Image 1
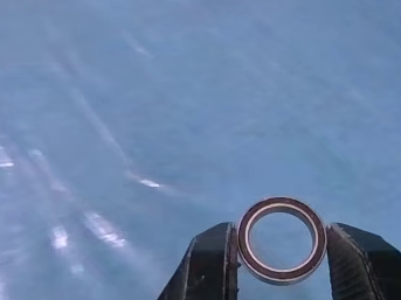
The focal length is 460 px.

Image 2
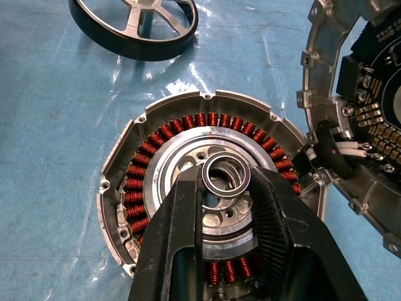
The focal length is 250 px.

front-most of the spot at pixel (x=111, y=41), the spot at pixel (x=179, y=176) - the spot at pixel (x=179, y=176)
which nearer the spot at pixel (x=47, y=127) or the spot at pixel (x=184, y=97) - the spot at pixel (x=184, y=97)
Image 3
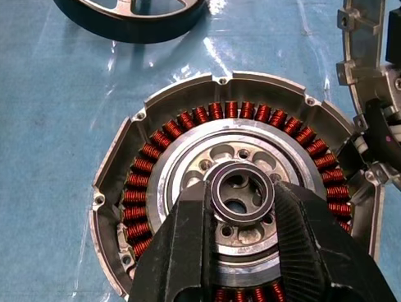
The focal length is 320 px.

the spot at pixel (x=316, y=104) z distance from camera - 12 cm
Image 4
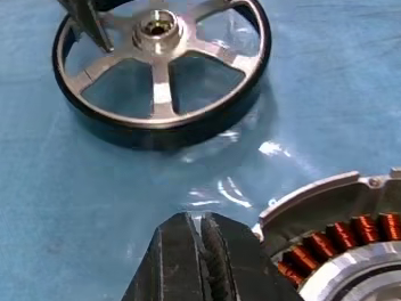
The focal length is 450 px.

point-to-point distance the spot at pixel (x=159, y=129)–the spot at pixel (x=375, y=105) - 8 cm
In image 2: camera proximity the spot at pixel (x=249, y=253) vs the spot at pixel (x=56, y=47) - the spot at pixel (x=249, y=253)
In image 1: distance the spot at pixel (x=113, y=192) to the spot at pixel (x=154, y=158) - 2 cm
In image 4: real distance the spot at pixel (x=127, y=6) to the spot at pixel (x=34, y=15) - 6 cm
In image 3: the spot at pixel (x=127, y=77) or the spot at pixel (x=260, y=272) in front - the spot at pixel (x=260, y=272)
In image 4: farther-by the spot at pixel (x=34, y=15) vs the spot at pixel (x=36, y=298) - 11 cm
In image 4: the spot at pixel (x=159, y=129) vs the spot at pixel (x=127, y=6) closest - the spot at pixel (x=159, y=129)
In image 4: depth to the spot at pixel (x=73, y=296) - 13 cm
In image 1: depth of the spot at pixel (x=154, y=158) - 18 cm
